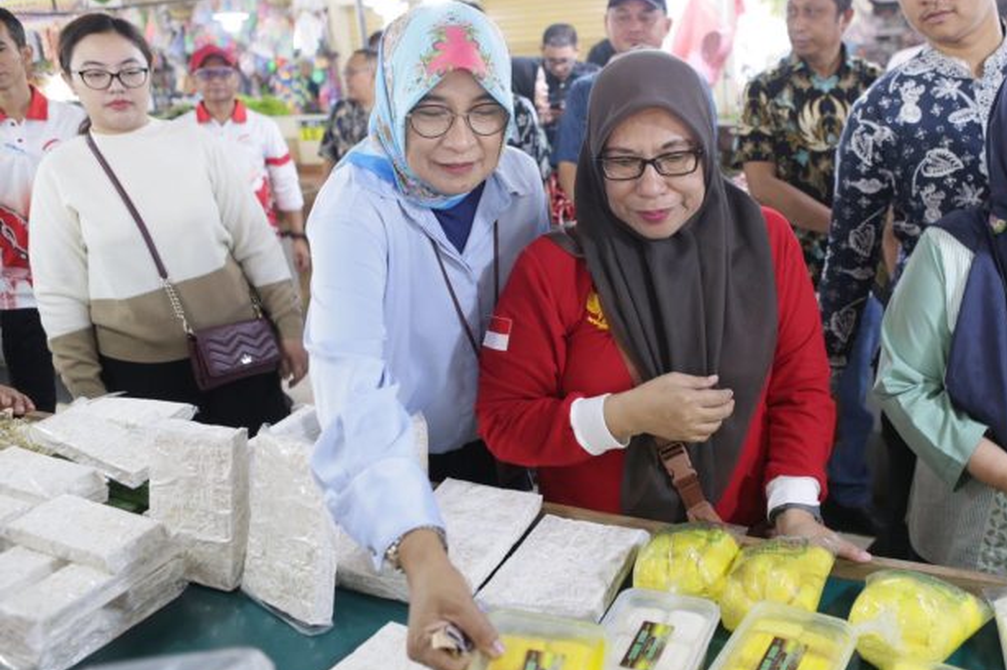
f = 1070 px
Input: How much more distant than the black trousers at column 209, row 403 is the man wearing black cap at column 624, row 35?
[1] 2.2 feet
[2] 3.9 feet
Output: 1
Input: Camera-to-brown handbag at column 218, row 339 range?
[1] 6.6 feet
[2] 4.3 feet
Output: 1
Input: Depth reading at the woman carrying handbag at column 156, row 253?
[1] 27.5 feet
[2] 6.5 feet
[3] 13.4 feet
Output: 2
Input: What depth would a depth sensor at the camera report for the plastic bag of food at column 914, row 618?
[1] 8.6 feet
[2] 0.9 feet
[3] 4.0 feet
[4] 1.8 feet
Output: 3
Input: Distance from camera: which is greater, the spot at column 563, row 556 or the spot at column 115, row 122?
[1] the spot at column 563, row 556
[2] the spot at column 115, row 122
Output: 2
Input: Find the depth of the spot at column 176, row 308.
[1] 12.5 feet
[2] 23.8 feet
[3] 3.5 feet
[4] 6.6 feet
Output: 4
Input: In this picture, how far from the camera is the spot at column 448, row 169?
[1] 29.0 feet
[2] 8.6 feet
[3] 4.7 feet
[4] 15.8 feet
Output: 3
